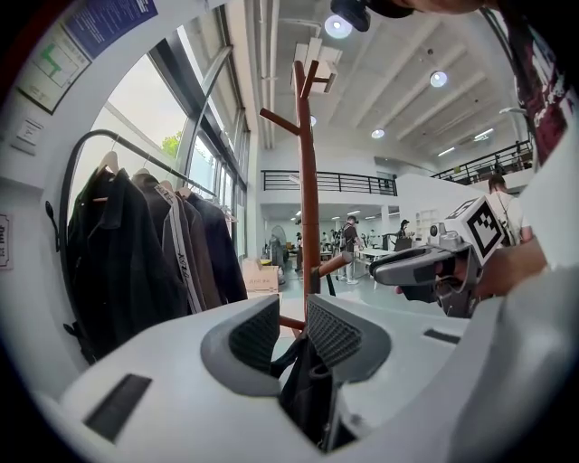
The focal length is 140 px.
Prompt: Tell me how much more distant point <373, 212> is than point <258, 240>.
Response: 1.67m

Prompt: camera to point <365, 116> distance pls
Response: 3.95m

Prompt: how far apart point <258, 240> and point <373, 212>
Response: 4.99m

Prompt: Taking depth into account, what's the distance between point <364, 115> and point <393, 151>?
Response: 2.40m

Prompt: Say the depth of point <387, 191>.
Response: 5.15m

